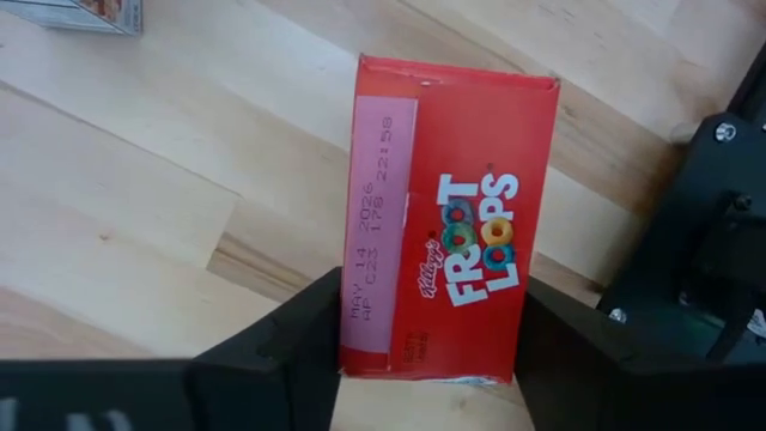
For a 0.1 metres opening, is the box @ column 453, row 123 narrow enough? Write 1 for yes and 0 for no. 1
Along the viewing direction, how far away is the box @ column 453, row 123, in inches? 3.2 inches
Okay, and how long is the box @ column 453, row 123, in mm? 69 millimetres
